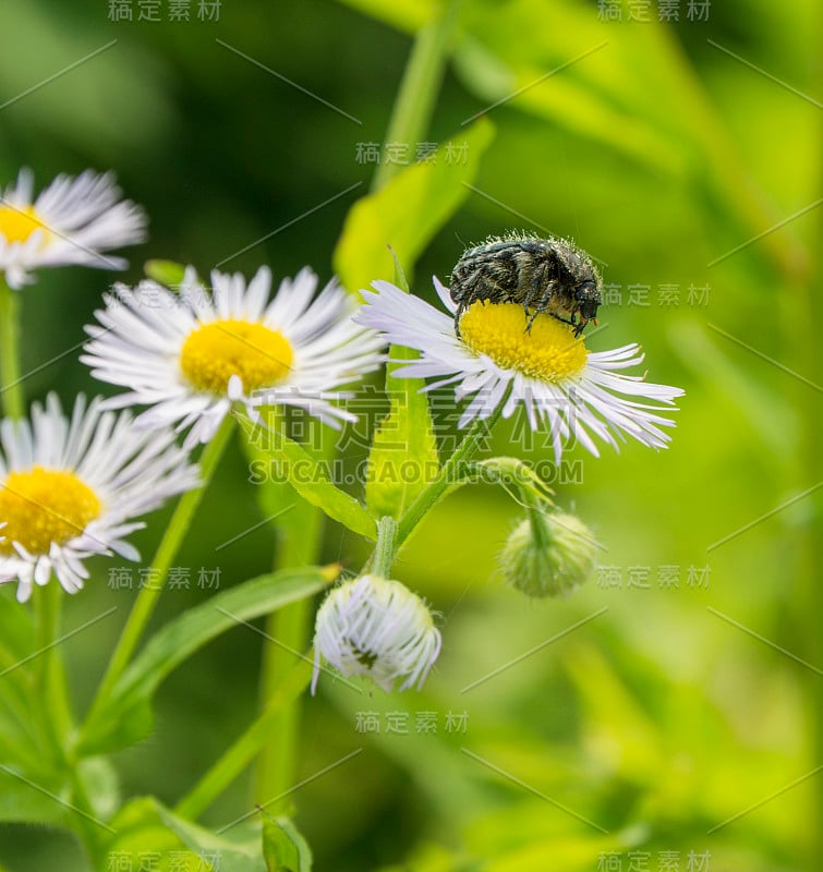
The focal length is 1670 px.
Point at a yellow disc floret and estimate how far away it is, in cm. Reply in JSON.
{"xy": [521, 344], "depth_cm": 12.1}
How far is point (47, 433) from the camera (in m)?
0.142
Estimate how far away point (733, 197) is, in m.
0.185
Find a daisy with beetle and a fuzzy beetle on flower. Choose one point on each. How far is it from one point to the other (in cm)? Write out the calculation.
Daisy with beetle: pixel (522, 358), depth: about 12.0 cm
Fuzzy beetle on flower: pixel (529, 279), depth: about 12.3 cm
Offset in the image plane: about 0.6 cm
Depth offset = 12.3 - 12.0 = 0.3 cm
Distance = sqrt(offset in the image plane^2 + depth offset^2) = sqrt(0.6^2 + 0.3^2) = 0.7 cm
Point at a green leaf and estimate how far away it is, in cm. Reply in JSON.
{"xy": [182, 643], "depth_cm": 12.5}
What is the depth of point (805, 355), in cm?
17.8
